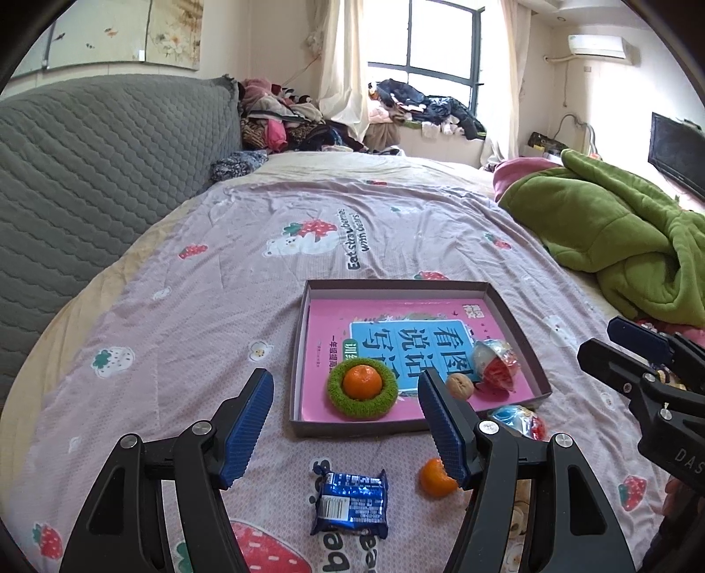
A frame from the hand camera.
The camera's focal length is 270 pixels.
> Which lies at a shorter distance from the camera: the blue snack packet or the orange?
blue snack packet
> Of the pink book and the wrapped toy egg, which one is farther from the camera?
pink book
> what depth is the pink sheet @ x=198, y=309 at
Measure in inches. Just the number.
14.8
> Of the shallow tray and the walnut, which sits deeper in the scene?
shallow tray
